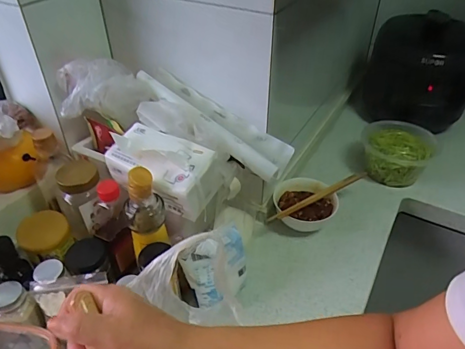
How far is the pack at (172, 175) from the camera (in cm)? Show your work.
Endpoints: (111, 134), (222, 182)
Actual span ≈ 18.9 cm
Apparent span = √((222 - 111)² + (182 - 134)²) = 121 px
Focal length ≈ 380 px
Distance from the camera = focal length · actual span / apparent span = 380 · 18.9 / 121 = 59.4 cm
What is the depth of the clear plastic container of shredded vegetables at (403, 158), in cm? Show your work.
Endpoints: (361, 141), (436, 141)
Actual span ≈ 17.8 cm
Apparent span = 436 - 361 = 75 px
Distance from the camera = focal length · actual span / apparent span = 380 · 17.8 / 75 = 90.2 cm
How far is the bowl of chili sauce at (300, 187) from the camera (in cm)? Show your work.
Endpoints: (272, 202), (339, 202)
Actual span ≈ 13.4 cm
Apparent span = 339 - 272 = 67 px
Distance from the camera = focal length · actual span / apparent span = 380 · 13.4 / 67 = 76.0 cm
